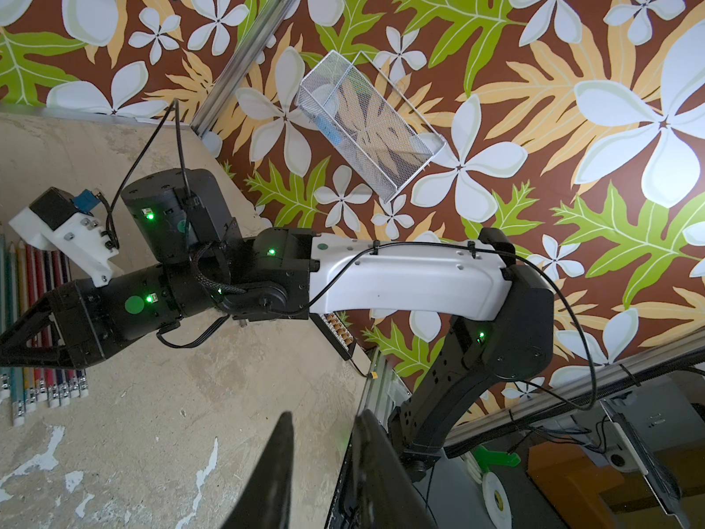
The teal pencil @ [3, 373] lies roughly 345 millimeters from the fingertips.
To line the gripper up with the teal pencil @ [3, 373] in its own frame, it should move 294 millimeters left and 119 millimeters down.
